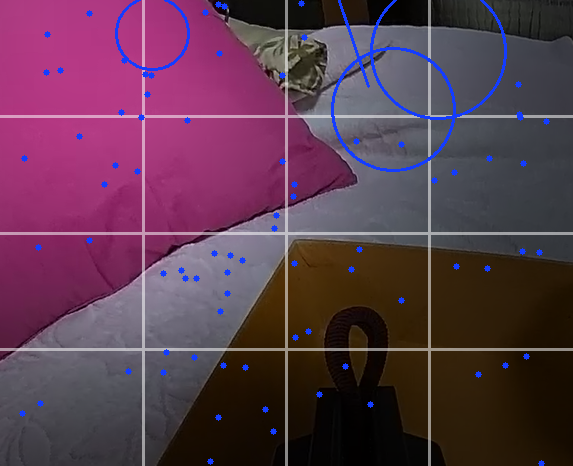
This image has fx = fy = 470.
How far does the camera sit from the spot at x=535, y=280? 17.4cm
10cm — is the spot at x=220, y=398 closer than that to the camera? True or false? false
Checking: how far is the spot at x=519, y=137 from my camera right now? 41.9cm
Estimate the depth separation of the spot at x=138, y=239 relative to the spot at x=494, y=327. 13.6cm
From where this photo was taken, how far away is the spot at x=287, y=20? 81.8cm
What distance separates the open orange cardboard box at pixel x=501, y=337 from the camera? 19.9cm
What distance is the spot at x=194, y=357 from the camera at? 26.8cm
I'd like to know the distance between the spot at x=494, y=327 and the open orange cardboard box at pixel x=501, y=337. 0.8cm
